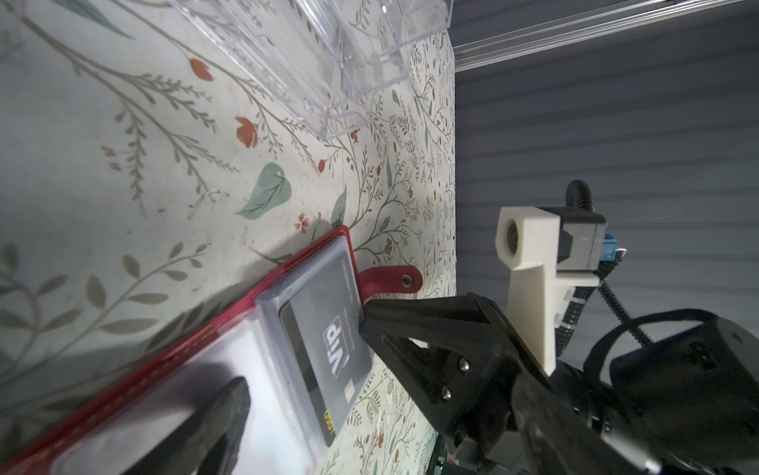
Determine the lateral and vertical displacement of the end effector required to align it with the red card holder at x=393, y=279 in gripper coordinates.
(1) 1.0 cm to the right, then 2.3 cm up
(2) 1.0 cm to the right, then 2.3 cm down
(2)
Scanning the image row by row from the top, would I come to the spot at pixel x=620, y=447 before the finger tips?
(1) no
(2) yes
(1)
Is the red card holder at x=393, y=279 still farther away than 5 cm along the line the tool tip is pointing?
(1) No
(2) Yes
(2)
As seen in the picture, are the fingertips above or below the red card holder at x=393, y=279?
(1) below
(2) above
(1)
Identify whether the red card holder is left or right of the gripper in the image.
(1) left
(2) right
(2)
